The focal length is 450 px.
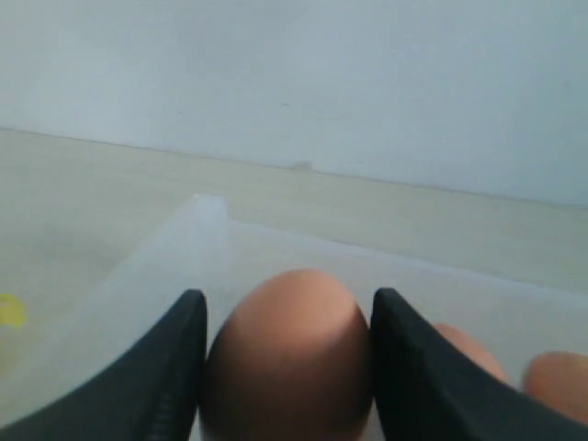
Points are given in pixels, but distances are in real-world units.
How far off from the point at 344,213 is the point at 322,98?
11.1 centimetres

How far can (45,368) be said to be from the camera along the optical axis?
0.254 meters

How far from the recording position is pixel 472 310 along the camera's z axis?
284 mm

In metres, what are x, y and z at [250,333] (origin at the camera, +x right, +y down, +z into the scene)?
(-0.010, 0.031, 0.106)

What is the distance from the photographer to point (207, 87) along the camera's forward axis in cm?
45.6

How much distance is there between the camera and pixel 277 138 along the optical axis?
460 mm

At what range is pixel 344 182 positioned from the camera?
445 millimetres

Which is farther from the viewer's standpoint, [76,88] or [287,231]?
[76,88]

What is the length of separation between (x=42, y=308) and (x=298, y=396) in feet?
0.847

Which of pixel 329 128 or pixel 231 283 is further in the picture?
pixel 329 128

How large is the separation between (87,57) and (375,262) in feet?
1.231

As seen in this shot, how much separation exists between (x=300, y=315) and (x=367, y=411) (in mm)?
27

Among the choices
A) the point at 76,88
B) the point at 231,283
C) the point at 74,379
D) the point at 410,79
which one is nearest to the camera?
the point at 74,379

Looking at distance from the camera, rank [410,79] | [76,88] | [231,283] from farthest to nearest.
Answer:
[76,88], [410,79], [231,283]

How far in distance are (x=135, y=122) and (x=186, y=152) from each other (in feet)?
0.215

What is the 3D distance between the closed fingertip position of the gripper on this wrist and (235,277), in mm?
202

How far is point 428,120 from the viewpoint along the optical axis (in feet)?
1.321

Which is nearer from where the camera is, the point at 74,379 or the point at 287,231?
the point at 74,379

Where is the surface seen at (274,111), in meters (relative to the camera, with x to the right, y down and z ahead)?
(-0.018, -0.089, 0.444)

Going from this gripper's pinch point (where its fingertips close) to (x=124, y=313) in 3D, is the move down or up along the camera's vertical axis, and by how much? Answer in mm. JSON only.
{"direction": "down", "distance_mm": 39}

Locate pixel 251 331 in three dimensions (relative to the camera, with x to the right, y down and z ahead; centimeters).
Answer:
(-1.0, 3.0, 10.7)

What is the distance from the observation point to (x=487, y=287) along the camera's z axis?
303mm

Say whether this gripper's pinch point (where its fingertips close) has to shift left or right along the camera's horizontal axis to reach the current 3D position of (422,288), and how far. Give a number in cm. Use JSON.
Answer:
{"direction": "right", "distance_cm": 8.7}

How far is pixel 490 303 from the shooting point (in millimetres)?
289

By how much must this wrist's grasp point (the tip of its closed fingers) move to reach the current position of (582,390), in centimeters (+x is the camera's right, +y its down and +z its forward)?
(11.5, 4.3, 6.0)

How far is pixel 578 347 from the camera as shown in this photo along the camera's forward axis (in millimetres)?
256

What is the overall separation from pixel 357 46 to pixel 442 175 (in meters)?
0.142
